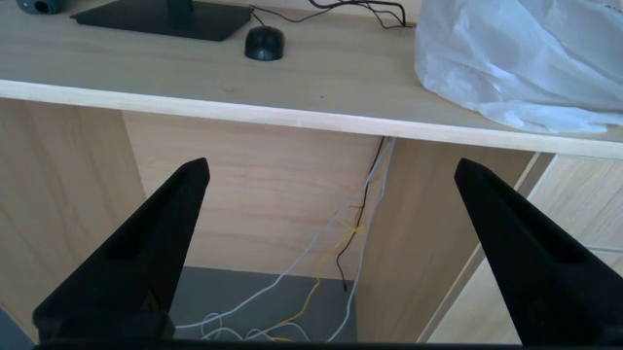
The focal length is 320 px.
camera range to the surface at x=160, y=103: 0.31 meters.
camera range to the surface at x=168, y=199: 0.10 meters.
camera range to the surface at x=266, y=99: 0.32 meters.
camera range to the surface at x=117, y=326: 0.07 meters.
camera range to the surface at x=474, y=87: 0.32 meters.
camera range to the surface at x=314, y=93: 0.34 meters.
